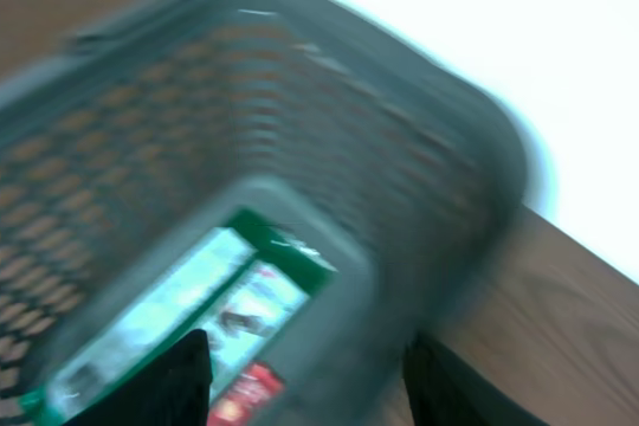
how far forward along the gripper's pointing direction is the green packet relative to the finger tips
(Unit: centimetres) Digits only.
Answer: 28.9
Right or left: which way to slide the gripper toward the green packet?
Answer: left
